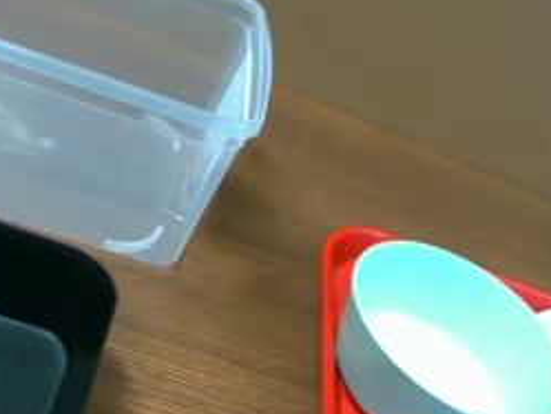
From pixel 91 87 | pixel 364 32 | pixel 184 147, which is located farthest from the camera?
pixel 364 32

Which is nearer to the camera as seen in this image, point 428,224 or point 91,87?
point 91,87

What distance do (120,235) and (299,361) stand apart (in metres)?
0.108

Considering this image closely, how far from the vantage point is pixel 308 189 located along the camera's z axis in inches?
19.63

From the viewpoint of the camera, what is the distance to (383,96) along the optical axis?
0.619 meters

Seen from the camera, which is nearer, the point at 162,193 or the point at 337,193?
the point at 162,193

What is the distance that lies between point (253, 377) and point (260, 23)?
8.18 inches

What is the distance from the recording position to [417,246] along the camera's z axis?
0.392 m

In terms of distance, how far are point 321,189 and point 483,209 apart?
0.525ft

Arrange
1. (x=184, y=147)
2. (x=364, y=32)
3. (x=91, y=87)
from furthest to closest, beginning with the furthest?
(x=364, y=32)
(x=184, y=147)
(x=91, y=87)

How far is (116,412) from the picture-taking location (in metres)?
0.295

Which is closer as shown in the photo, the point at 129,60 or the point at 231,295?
the point at 231,295

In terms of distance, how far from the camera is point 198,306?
36.2 centimetres

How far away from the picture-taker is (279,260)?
1.375ft

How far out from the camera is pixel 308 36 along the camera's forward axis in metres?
0.594

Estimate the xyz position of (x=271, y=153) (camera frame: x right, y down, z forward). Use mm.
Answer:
(-3, -39, 514)

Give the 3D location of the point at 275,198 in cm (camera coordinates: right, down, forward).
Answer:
(0.0, -0.6, 47.1)

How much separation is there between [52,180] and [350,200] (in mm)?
234

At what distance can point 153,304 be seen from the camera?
351 mm

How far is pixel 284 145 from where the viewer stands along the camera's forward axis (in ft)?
1.753

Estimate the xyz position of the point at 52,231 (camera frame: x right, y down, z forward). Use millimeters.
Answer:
(-110, 12, 358)

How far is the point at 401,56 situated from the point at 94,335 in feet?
1.310

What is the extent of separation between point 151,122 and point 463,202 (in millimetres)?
339
